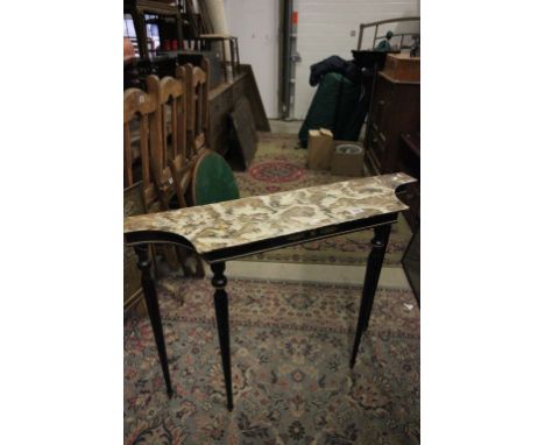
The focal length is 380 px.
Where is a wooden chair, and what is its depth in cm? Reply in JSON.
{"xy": [171, 150], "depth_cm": 195.4}
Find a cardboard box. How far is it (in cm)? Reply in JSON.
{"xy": [319, 149], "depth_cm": 326.8}
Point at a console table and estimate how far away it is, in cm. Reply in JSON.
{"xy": [268, 234], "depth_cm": 105.8}
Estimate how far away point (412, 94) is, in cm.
257.4
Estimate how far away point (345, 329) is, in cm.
169.7
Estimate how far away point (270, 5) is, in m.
4.250
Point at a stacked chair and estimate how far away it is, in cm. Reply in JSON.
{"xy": [172, 150], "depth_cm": 192.1}
